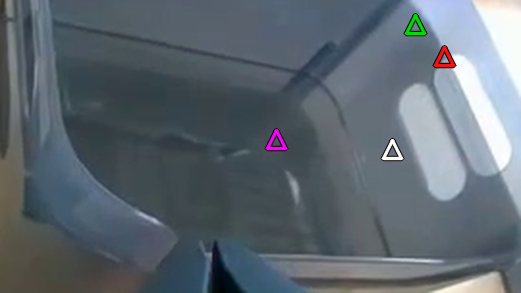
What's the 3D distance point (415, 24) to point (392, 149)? About 0.056 m apart.
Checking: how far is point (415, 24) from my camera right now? Looks like 0.291 m.
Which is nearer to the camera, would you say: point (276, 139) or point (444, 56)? That would be point (444, 56).
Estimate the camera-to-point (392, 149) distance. Approximately 0.292 m.
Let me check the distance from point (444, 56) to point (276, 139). Estimated: 0.096 m.
